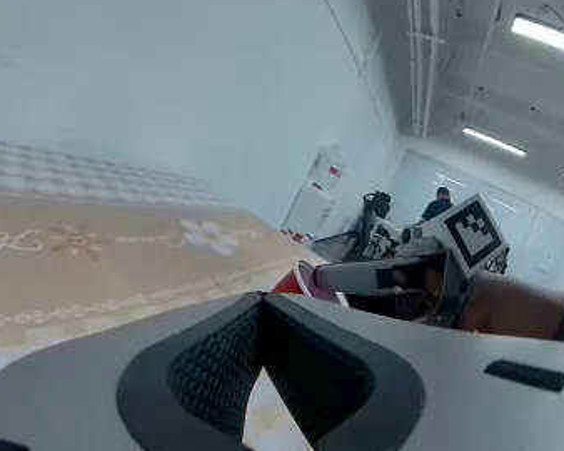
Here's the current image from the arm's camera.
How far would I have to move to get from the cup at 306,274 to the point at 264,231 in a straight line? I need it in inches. Approx. 27.2 in
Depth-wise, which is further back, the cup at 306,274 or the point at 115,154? The point at 115,154
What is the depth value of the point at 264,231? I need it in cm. Approx. 94.1 cm
